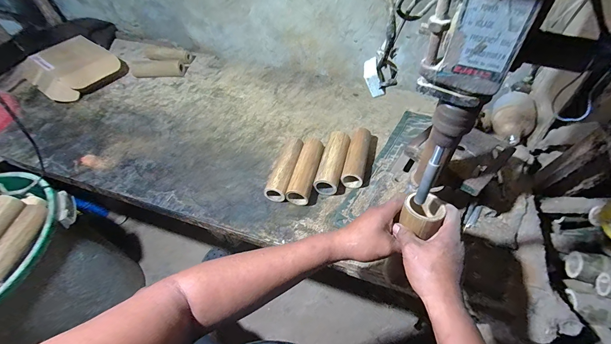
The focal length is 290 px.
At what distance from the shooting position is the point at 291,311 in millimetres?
1011

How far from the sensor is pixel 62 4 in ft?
4.150

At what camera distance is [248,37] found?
106.2cm

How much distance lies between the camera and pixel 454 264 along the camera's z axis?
13.78 inches

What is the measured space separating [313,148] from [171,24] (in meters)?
0.861

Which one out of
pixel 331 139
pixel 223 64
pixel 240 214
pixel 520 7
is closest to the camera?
pixel 520 7

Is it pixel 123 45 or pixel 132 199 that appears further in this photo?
pixel 123 45

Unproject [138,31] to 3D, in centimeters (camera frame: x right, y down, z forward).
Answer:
(-74.7, -62.5, 128.8)

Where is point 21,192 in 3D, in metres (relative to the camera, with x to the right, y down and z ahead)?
(-0.751, 0.055, 0.762)

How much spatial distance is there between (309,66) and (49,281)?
1.005m

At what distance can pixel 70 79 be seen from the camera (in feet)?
3.183

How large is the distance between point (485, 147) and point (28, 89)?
1464mm

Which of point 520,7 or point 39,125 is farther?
point 39,125

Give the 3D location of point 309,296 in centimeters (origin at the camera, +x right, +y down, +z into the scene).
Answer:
(1.5, 44.5, 103.0)

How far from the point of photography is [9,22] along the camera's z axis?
154.5 centimetres

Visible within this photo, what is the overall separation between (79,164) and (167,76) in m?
0.440

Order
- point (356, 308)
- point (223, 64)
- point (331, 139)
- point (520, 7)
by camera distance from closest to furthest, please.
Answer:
point (520, 7)
point (331, 139)
point (356, 308)
point (223, 64)

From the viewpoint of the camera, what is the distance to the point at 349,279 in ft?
3.384

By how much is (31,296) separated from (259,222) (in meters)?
0.577

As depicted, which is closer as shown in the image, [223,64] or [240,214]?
[240,214]

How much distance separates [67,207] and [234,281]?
64.3 cm

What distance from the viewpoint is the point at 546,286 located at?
0.521 m

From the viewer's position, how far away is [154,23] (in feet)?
3.856
